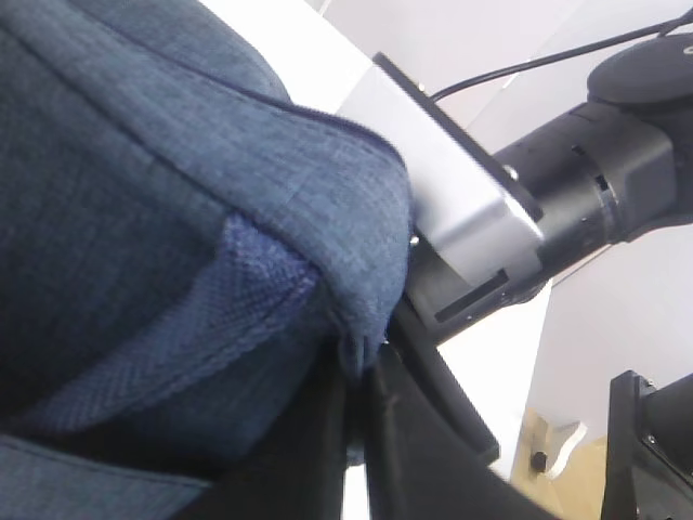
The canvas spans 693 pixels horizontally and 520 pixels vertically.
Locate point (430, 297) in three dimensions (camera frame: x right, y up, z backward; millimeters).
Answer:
(31, -20, -195)

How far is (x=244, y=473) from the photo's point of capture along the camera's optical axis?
0.231 ft

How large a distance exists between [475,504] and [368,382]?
0.038 metres

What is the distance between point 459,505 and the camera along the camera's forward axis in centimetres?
6.3

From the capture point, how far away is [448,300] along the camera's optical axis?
0.642 ft

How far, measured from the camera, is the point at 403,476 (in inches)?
2.75

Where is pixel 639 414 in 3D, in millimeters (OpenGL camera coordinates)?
(237, -139, -436)

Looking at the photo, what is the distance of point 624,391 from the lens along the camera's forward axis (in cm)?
45.9

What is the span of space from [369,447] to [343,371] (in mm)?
14

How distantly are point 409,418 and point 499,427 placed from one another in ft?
1.186

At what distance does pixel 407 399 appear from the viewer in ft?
0.300

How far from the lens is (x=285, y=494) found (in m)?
0.065

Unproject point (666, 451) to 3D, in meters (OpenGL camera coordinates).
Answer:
(0.243, -0.159, -0.408)

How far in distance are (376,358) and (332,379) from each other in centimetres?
1.2

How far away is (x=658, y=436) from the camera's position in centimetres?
41.7

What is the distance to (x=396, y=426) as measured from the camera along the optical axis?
3.26 inches
